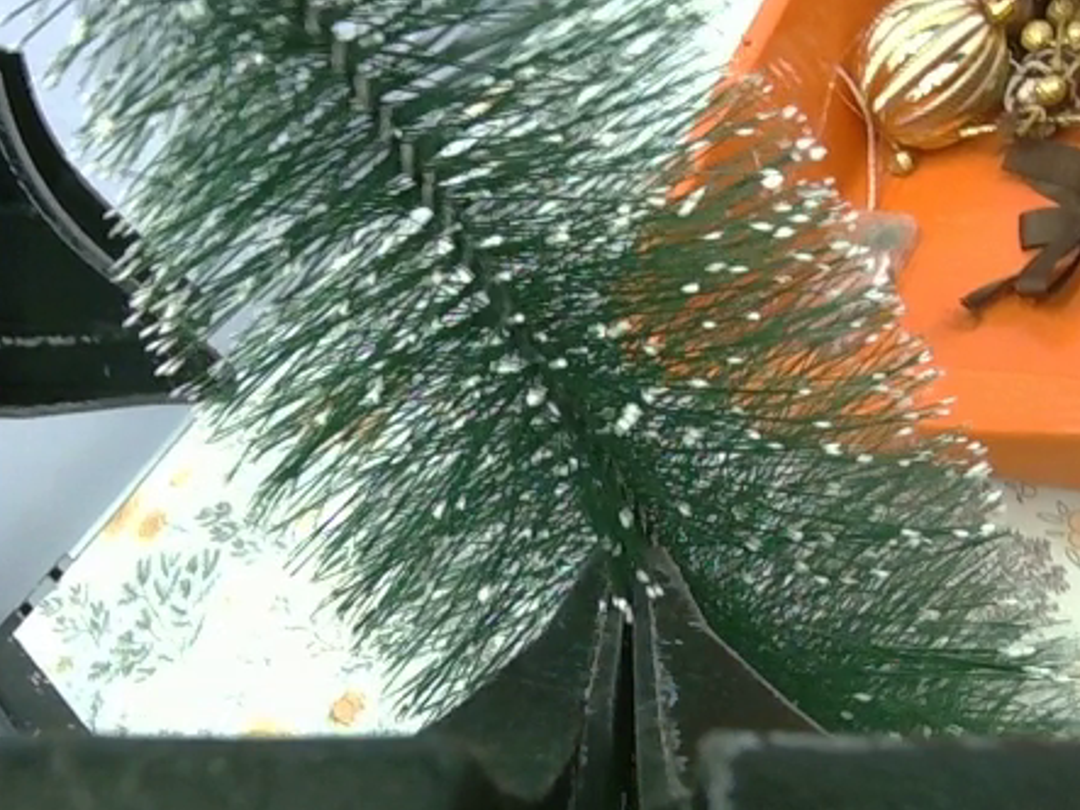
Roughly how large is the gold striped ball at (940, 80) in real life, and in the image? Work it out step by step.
Actual size ≈ 6.9 cm
Edges: (884, 11), (973, 121)
Size in pixels = √((973 - 884)² + (121 - 11)²) = 141 px
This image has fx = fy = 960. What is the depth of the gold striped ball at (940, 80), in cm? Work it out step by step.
Distance = focal length × actual size / size in pixels = 960 × 6.9 / 141 = 47.0 cm
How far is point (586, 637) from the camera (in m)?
0.10
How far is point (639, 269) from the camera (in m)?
0.14
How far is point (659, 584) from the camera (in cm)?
12.4
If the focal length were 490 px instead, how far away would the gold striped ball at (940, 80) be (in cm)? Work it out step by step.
Distance = focal length × actual size / size in pixels = 490 × 6.9 / 141 = 24.0 cm
